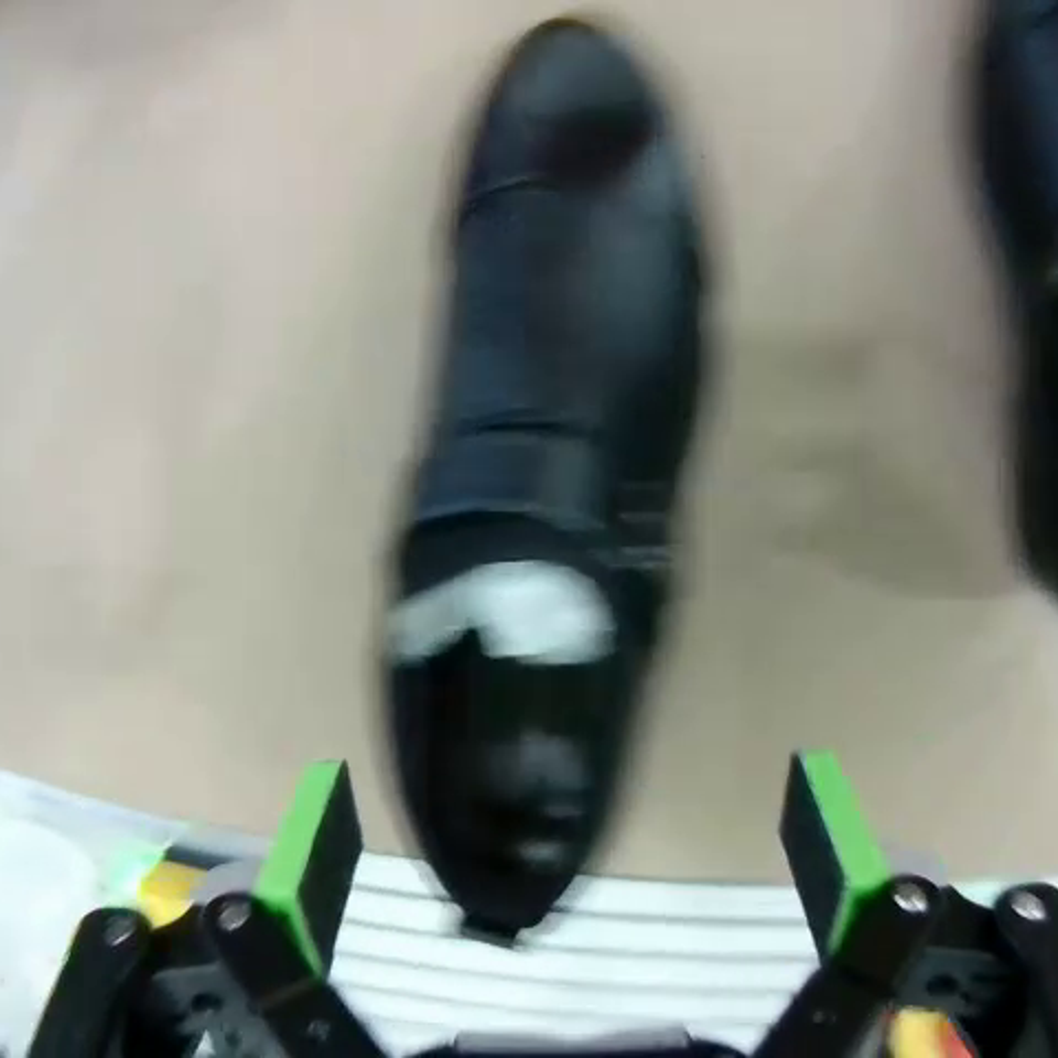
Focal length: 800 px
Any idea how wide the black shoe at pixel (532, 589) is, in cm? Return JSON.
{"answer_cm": 6.6}
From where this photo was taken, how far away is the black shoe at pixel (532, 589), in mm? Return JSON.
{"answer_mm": 180}
